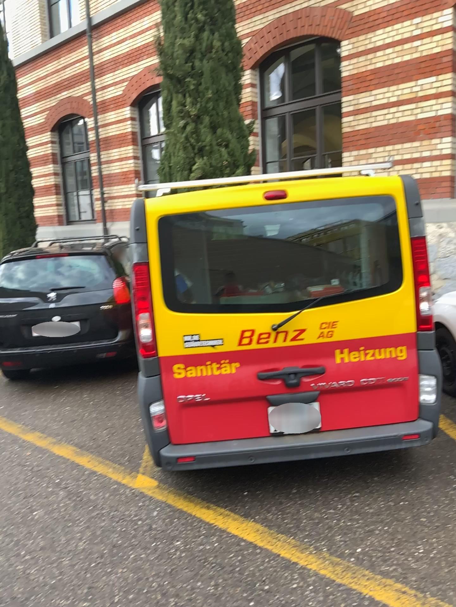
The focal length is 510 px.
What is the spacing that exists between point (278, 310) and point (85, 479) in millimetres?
1806

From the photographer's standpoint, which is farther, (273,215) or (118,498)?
(118,498)

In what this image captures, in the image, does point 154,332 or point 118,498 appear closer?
point 154,332

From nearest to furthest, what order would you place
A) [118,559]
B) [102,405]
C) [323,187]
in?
[118,559] → [323,187] → [102,405]

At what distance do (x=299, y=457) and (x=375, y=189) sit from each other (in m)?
1.68

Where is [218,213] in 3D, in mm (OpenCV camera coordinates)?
(-49, -484, 2930)

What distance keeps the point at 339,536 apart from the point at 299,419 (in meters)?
0.64

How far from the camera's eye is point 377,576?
7.52 feet

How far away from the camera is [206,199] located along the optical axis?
2.90 m

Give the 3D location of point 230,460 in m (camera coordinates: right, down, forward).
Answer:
(0.02, 0.98, 3.04)

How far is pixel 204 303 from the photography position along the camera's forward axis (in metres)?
2.89

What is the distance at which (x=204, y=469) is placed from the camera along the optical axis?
11.2ft

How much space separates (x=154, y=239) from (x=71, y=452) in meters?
1.98

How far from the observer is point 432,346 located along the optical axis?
3.01 meters

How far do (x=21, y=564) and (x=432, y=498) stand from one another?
2.27 metres

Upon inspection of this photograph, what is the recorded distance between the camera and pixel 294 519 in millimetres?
2820

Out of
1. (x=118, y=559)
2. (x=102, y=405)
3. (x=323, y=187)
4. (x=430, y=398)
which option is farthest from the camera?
(x=102, y=405)

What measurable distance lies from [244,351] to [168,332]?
450mm

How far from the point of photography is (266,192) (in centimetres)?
288

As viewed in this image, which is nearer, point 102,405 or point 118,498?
point 118,498

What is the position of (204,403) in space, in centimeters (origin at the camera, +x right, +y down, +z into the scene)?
(-13, 62, 295)

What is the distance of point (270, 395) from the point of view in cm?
293

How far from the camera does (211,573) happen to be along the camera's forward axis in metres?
2.40
